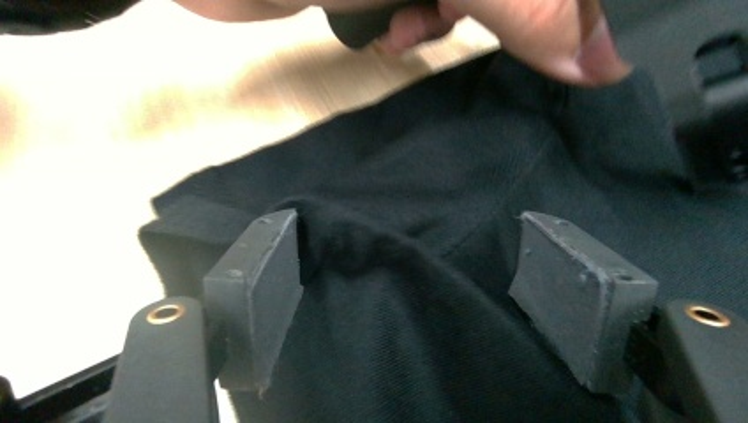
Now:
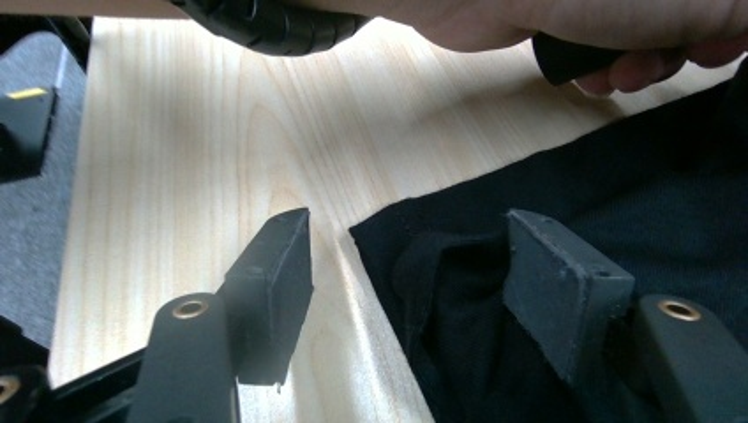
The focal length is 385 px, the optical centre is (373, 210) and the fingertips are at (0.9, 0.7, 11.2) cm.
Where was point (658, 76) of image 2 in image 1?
[424, 31]
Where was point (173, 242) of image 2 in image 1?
out of view
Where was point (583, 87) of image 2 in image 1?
[386, 47]
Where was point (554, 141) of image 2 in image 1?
[362, 102]
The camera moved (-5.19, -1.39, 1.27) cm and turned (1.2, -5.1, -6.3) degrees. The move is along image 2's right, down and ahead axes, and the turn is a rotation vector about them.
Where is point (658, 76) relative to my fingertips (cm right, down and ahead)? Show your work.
In image 1: (424, 31)
Lens distortion: small
With the camera's turn undone = (424, 31) rotated by (-1.2, 5.1, 6.3) degrees = (478, 46)
Shift in x = 478 - 658 = -180 px
Pixels from centre = 478 - 373 = 105 px
Depth = (focal length * move right - pixels from centre * move ahead) / shift = (385 * (-5.19) - 105 * 1.27) / (-180) = (-1998.15 - 133.35) / (-180) = -2131.5 / (-180) = 11.8 cm
Right of the camera: about 8.9 cm
Down from the camera: about -4.2 cm
From the fingertips = (right, down, depth) - fingertips = (8.9, -4.2, 11.8) - (0.9, 0.7, 11.2) = (8.0, -4.9, 0.6) cm
Between the fingers? no
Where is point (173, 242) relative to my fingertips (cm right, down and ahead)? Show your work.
In image 1: out of view, so can't triangulate
Depth: about 11.9 cm
Right of the camera = (x - centre x) * depth / focal length = (173 - 373) * 11.9 / 385 = -6.2 cm
Down from the camera = (y - centre y) * depth / focal length = (242 - 210) * 11.9 / 385 = 1.0 cm
From the fingertips = (right, down, depth) - fingertips = (-6.2, 1.0, 11.9) - (0.9, 0.7, 11.2) = (-7.1, 0.3, 0.7) cm
Between the fingers? no
